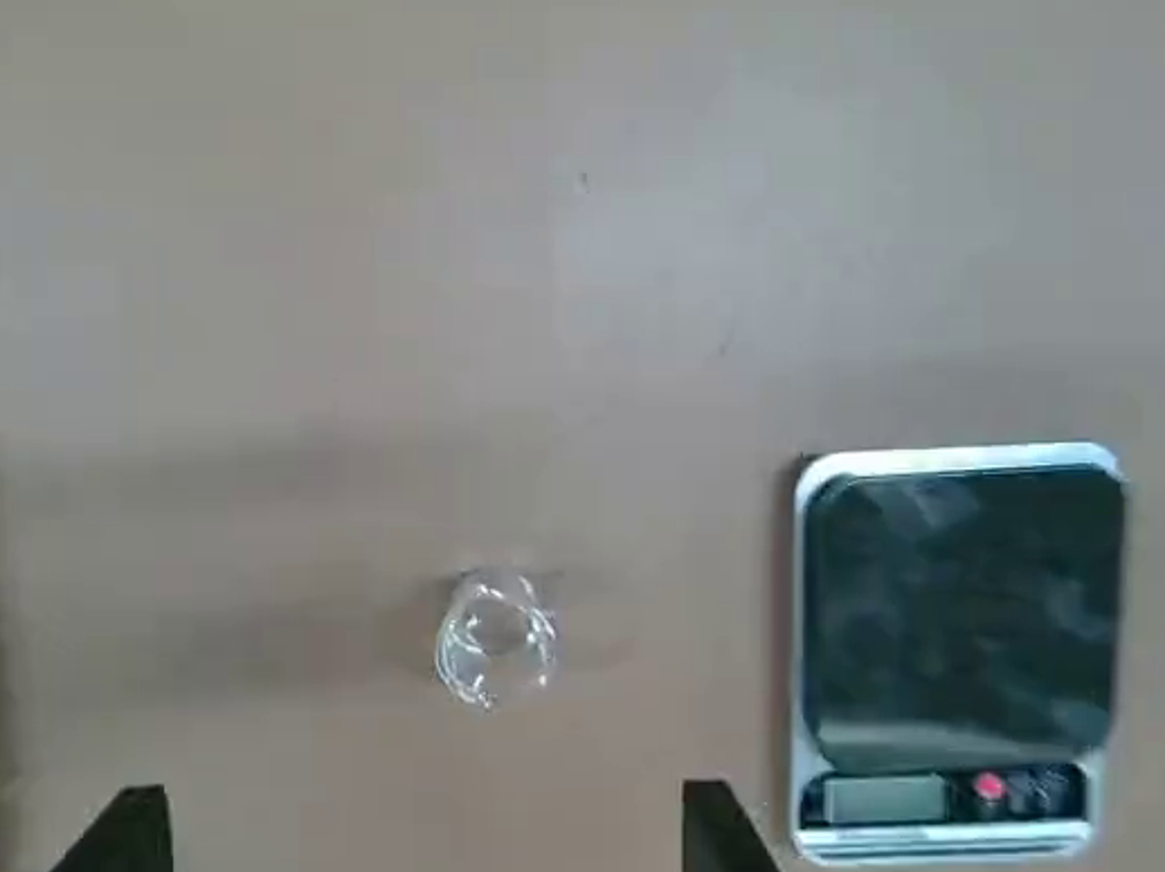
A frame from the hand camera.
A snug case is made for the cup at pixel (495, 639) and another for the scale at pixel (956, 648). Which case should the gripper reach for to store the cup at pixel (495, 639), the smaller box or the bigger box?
the smaller box
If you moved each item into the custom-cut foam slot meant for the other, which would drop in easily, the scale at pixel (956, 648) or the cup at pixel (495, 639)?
the cup
